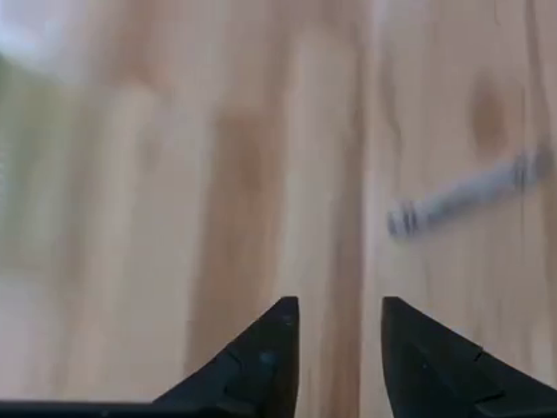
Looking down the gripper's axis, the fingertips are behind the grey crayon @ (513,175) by 128 mm.
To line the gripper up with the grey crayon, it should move 99 mm right and 12 mm up.
